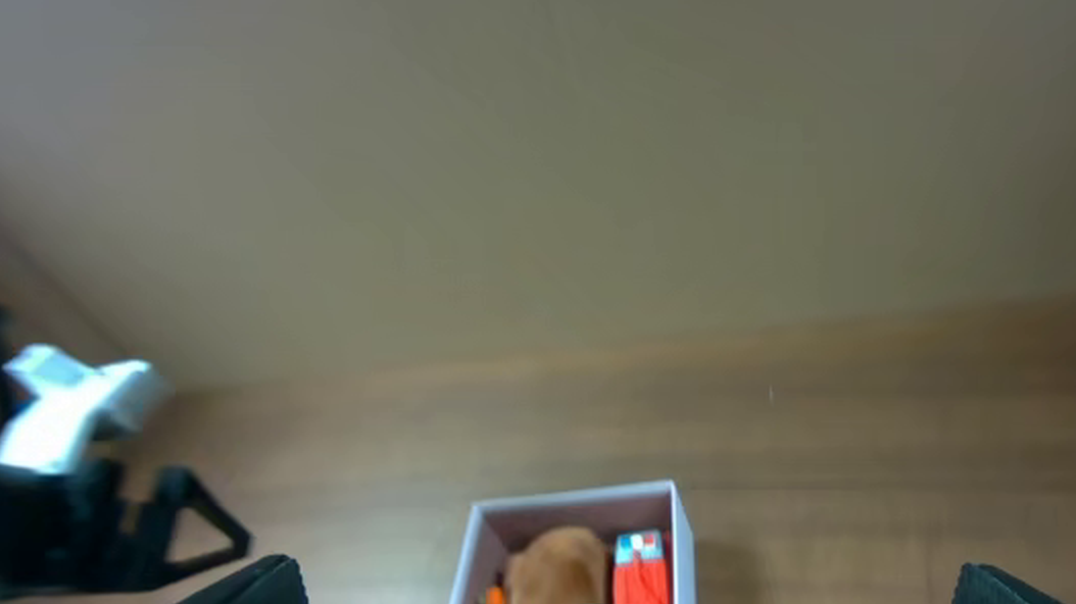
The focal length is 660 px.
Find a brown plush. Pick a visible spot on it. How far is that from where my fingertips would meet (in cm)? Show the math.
Where the fingertips would meet: at (625, 591), depth: about 9.5 cm
Brown plush: at (558, 574), depth: about 54.9 cm
Forward = object depth - fingertip depth = 54.9 - 9.5 = 45.4 cm
Right of the fingertips: about -5.7 cm
Down from the fingertips: about 15.3 cm
Distance = sqrt(forward^2 + right^2 + down^2) = sqrt(45.4^2 + (-5.7)^2 + 15.3^2) = 48.2 cm
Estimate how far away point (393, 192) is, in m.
0.747
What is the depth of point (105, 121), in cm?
73.2
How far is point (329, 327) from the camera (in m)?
0.916
